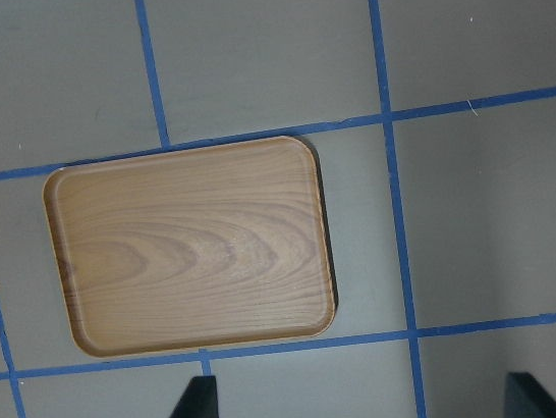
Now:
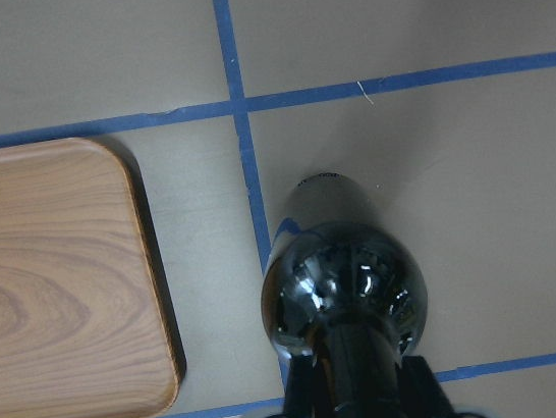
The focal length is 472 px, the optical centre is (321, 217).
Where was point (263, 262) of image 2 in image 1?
[397, 226]
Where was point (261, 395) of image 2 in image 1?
[390, 327]
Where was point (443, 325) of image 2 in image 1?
[528, 279]
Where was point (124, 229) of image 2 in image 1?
[306, 199]
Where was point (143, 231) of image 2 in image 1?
[318, 200]
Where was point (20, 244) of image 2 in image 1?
[238, 207]
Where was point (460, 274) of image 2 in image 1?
[541, 239]
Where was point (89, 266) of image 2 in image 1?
[280, 224]
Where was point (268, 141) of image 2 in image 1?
[405, 140]
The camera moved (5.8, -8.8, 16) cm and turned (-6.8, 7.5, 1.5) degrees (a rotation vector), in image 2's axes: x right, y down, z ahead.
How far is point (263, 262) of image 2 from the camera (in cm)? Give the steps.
Match in image 1: (397, 226)
Lens distortion: small
Without the rotation = (397, 226) rotated by (6.8, -7.5, -1.5) degrees = (334, 169)
Parallax in y = 169 − 262 = -93 px
Pixels from centre = 169 − 217 = -48 px
Depth = (focal length × move down − pixels from centre × move ahead) / parallax = (472 × (-8.8) − (-48) × 16) / (-93) = (-4153.6 − (-768)) / (-93) = -3385.6 / (-93) = 36.4 cm
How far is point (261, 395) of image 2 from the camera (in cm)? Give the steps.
Match in image 1: (390, 327)
Lens distortion: small
Without the rotation = (390, 327) rotated by (6.8, -7.5, -1.5) degrees = (329, 267)
Parallax in y = 267 − 395 = -128 px
Pixels from centre = 267 − 217 = 50 px
Depth = (focal length × move down − pixels from centre × move ahead) / parallax = (472 × (-8.8) − 50 × 16) / (-128) = (-4153.6 − 800) / (-128) = -4953.6 / (-128) = 38.7 cm
